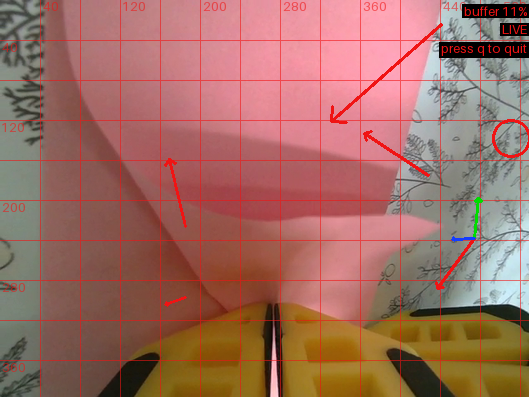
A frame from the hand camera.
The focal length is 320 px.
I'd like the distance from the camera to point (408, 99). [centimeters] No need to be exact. about 10 cm
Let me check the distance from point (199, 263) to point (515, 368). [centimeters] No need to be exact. about 9 cm
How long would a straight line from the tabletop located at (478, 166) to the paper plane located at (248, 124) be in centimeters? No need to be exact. about 12 cm
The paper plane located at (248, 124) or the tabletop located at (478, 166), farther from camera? the tabletop
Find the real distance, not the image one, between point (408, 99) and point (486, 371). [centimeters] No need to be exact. about 8 cm
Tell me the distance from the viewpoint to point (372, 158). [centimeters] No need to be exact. about 10 cm
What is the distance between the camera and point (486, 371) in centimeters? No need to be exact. about 9 cm
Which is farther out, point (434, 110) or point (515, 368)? point (434, 110)
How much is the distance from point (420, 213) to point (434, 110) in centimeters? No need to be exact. about 4 cm
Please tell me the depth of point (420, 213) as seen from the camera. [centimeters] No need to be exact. about 13 cm
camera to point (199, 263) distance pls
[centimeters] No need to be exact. about 8 cm
